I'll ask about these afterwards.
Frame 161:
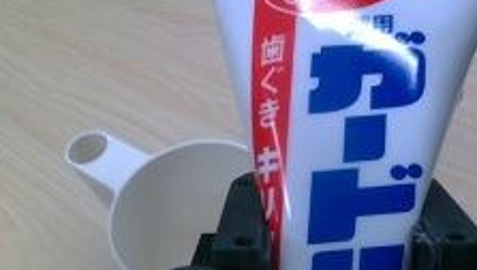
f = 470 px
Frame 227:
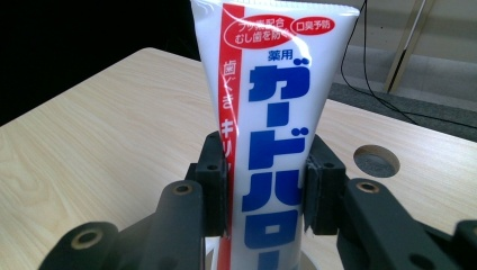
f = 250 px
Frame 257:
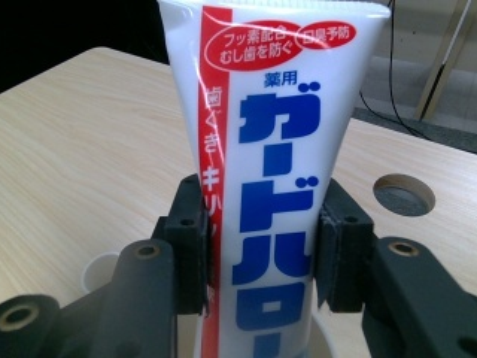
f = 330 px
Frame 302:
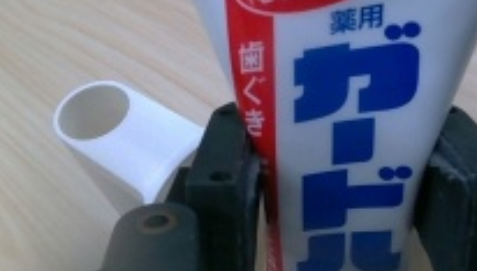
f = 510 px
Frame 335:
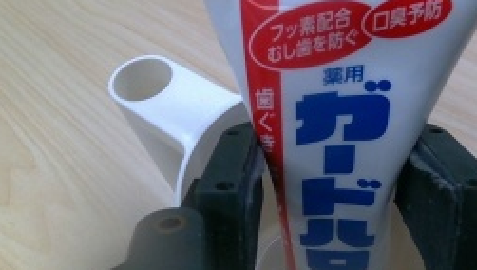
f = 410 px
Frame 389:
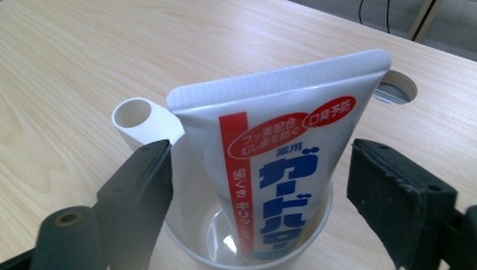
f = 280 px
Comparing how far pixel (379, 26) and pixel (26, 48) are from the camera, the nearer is pixel (26, 48).
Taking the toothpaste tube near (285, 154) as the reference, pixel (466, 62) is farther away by 208 mm.
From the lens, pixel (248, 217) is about 101 mm away.
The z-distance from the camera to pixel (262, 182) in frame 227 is 83 mm.
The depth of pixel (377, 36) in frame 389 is 328 mm.
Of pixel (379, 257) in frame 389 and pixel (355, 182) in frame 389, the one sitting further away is pixel (379, 257) in frame 389.
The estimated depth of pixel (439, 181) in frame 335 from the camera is 73 mm.
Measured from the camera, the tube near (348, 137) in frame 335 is 78 mm away.
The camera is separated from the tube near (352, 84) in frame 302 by 74 mm.
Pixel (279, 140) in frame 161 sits 78 mm from the camera.
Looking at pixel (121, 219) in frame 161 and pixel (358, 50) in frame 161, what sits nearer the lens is pixel (358, 50) in frame 161.
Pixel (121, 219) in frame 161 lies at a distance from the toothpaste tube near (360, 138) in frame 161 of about 148 mm.
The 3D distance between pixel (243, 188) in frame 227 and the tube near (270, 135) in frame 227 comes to 20 mm.
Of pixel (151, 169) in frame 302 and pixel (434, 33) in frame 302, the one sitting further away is pixel (151, 169) in frame 302.
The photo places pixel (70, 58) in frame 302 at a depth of 304 mm.
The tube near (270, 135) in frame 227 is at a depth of 79 mm.
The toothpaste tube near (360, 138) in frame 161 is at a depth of 76 mm.
